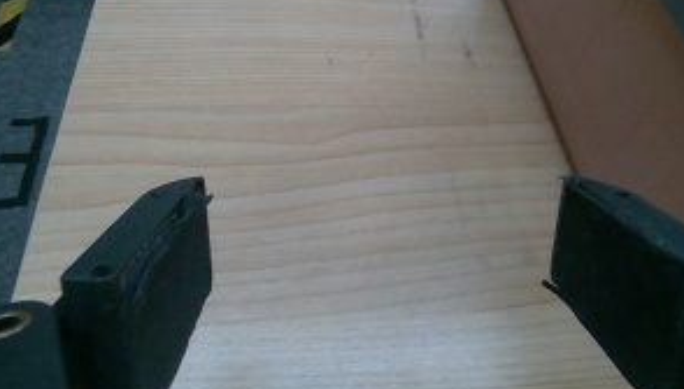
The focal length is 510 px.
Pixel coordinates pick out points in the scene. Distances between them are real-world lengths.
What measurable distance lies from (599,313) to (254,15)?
7.74 inches

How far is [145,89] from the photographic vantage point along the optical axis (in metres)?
0.202

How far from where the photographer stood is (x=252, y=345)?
0.151 metres

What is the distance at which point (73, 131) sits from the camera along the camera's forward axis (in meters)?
0.188

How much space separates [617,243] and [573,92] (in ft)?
0.415

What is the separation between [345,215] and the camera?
0.178 meters

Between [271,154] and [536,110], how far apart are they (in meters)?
0.114

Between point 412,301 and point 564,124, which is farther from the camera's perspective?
point 564,124

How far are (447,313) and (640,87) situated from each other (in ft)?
0.301

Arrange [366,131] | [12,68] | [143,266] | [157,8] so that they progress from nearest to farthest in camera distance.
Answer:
1. [143,266]
2. [366,131]
3. [157,8]
4. [12,68]

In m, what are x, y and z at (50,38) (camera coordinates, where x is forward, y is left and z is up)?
(1.234, 0.734, 0.391)

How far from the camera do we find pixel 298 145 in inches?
7.60

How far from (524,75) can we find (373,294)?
4.99 inches

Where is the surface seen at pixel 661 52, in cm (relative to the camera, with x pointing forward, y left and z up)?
(14.5, -9.2, 4.1)

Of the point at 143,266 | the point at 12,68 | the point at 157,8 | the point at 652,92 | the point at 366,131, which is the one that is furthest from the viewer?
the point at 12,68

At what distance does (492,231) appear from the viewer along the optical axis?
0.181 metres

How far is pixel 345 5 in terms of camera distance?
24.1cm

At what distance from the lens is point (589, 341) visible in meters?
0.163

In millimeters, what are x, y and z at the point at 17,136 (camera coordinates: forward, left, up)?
(1072, 706, 126)

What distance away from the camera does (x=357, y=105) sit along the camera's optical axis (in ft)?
0.678

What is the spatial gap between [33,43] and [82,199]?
130.2cm

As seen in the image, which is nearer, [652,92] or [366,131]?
[652,92]

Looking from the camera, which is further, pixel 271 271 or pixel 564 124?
pixel 564 124
